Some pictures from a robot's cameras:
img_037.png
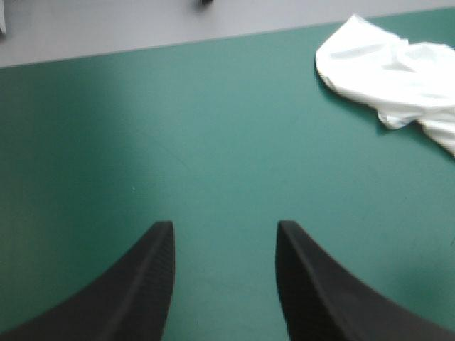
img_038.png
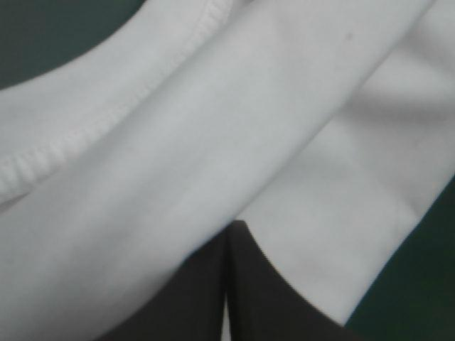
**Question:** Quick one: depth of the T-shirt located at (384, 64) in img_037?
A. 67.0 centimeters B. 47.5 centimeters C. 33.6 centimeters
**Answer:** A

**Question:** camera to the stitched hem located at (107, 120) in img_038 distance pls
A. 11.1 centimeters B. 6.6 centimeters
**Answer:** A

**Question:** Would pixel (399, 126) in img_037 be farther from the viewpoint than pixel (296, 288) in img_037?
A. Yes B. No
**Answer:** A

